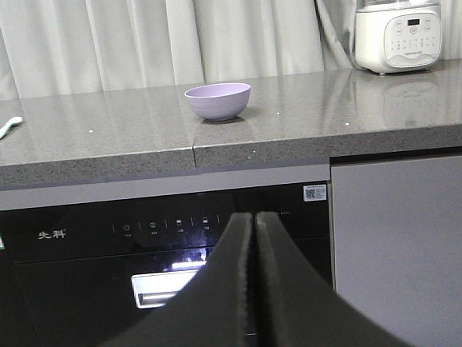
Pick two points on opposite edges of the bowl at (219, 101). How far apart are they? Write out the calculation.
Physical size ≈ 11.4 cm
Opposite edges: (188, 101), (247, 101)
Size in the image = 247 - 188 = 59 px
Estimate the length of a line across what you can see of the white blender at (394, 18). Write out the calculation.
Physical size ≈ 21.0 cm
Opposite edges: (356, 18), (440, 18)
Size in the image = 440 - 356 = 84 px
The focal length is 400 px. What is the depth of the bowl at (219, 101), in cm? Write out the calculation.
Depth = focal length × physical size / size in the image = 400 × 11.4 / 59 = 77.3 cm
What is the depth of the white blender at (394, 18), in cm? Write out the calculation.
Depth = focal length × physical size / size in the image = 400 × 21.0 / 84 = 100.0 cm
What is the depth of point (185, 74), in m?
1.256
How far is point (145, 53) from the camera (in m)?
1.236
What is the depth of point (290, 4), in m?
1.200
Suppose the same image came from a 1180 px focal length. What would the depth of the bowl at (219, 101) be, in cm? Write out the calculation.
Depth = focal length × physical size / size in the image = 1180 × 11.4 / 59 = 228.0 cm
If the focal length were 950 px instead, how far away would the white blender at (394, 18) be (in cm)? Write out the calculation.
Depth = focal length × physical size / size in the image = 950 × 21.0 / 84 = 237.5 cm
